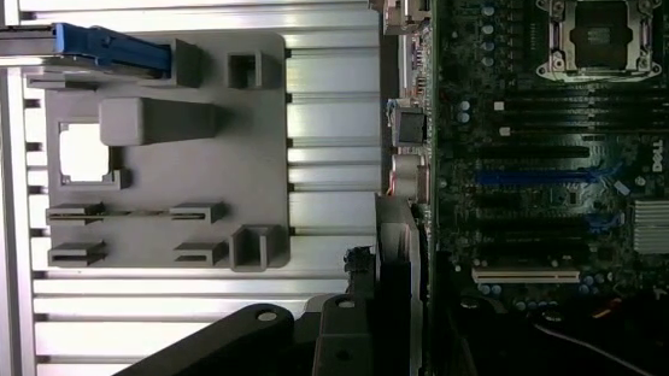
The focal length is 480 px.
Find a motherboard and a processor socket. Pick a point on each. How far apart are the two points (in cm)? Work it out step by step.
Motherboard: at (592, 99), depth ≈ 39.0 cm
Processor socket: at (599, 29), depth ≈ 38.7 cm
Difference across the image ≈ 5.7 cm
Depth difference = 39.0 - 38.7 = 0.3 cm
Straight-line distance = sqrt(difference across the image^2 + depth difference^2) = sqrt(5.7^2 + 0.3^2) = 5.7 cm
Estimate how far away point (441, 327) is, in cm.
11.9
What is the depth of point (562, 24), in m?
0.39
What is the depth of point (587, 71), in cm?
38.9
